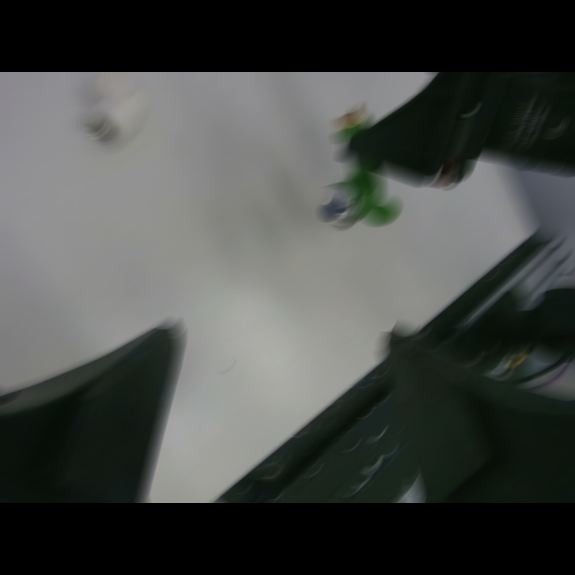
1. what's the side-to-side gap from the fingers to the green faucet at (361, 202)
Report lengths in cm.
6.5 to the right
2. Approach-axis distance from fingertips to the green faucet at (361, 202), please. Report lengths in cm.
15.8
